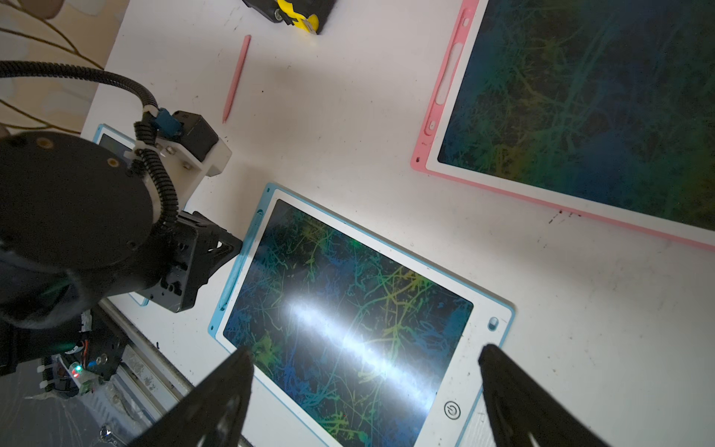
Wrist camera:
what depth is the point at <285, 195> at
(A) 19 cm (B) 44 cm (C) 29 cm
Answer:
(C) 29 cm
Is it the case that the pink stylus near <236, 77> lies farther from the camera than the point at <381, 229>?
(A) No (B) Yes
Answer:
(B) Yes
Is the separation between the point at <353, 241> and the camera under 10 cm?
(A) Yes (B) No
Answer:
(B) No
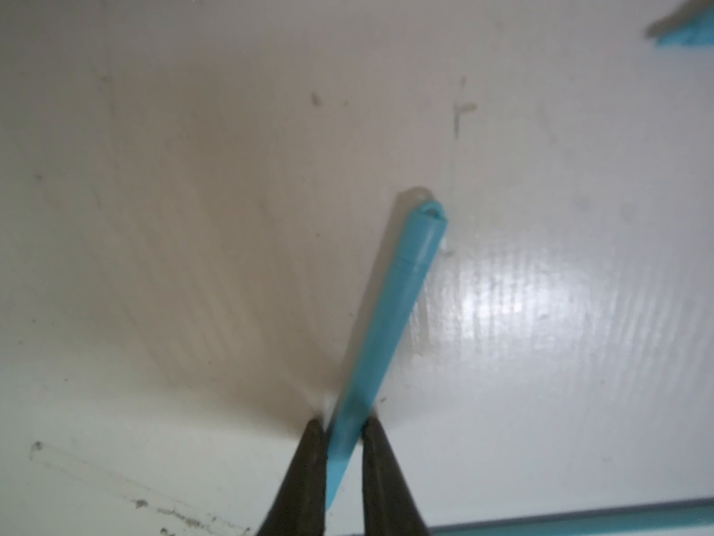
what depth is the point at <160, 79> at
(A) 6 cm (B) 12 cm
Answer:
(A) 6 cm
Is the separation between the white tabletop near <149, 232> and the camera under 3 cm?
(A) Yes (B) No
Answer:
(B) No
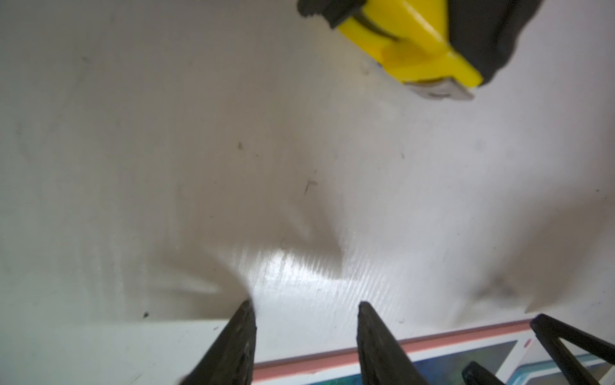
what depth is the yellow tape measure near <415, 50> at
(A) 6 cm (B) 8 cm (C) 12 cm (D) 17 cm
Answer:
(A) 6 cm
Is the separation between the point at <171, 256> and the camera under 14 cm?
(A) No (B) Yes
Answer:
(B) Yes
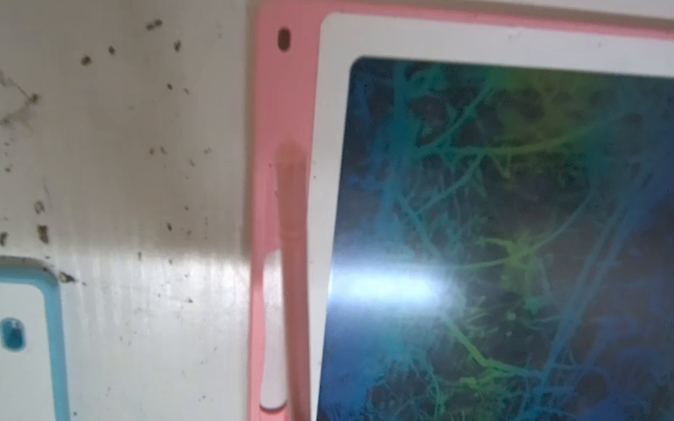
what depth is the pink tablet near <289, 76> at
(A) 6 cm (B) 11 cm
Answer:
(B) 11 cm
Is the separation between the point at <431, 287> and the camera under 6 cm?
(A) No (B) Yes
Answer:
(A) No
